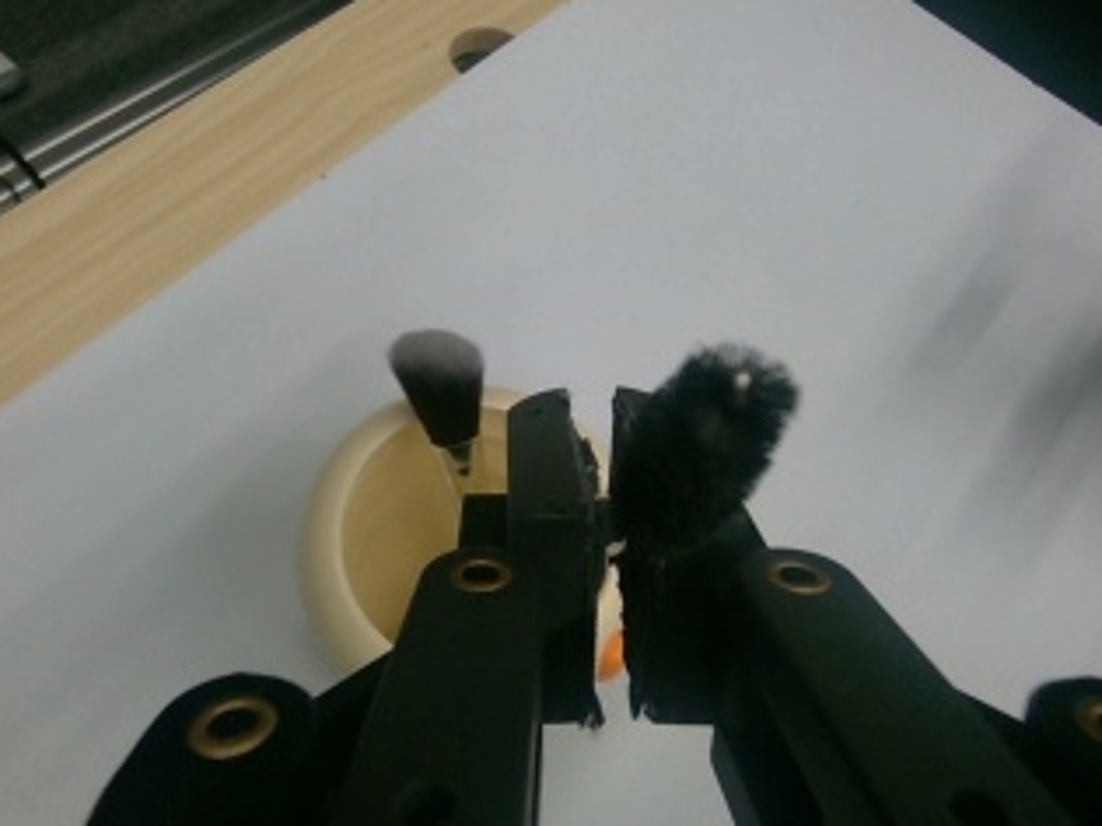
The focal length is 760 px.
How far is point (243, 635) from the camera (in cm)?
28.5
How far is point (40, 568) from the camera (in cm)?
28.2
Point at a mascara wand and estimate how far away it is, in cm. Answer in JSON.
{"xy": [435, 358], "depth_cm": 20.7}
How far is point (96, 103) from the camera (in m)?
1.157
